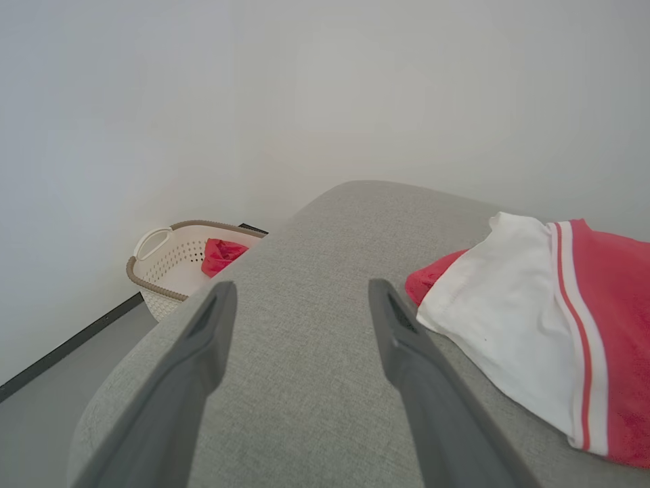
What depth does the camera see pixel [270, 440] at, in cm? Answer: about 19.4 cm
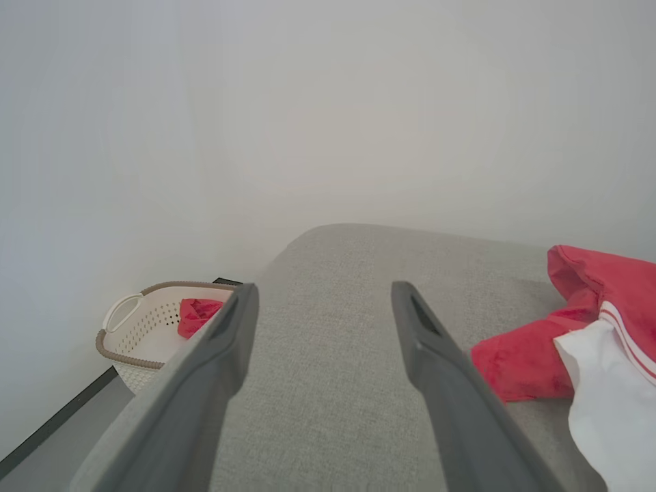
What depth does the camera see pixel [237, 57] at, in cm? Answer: about 70.4 cm
